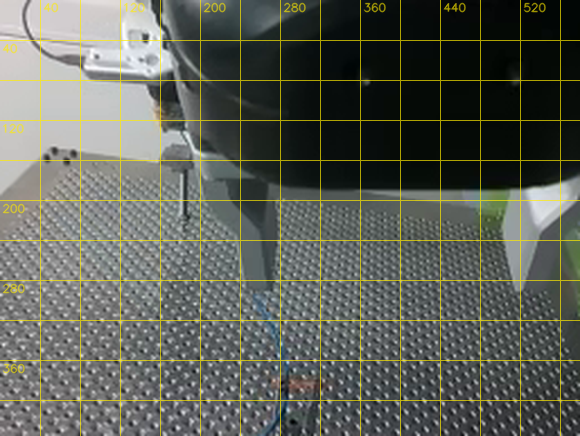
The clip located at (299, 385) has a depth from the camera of 70.1 cm.
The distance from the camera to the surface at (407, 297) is 86.5 cm.
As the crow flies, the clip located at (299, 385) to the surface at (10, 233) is 45.0 cm.
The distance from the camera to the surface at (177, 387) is 69.6 cm.
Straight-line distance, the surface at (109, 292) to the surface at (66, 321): 6.7 cm.
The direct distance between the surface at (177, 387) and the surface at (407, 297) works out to 32.0 cm.
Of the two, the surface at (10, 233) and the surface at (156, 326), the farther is the surface at (10, 233).
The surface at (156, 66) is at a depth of 73.1 cm.
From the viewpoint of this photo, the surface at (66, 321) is 77.0 cm away.
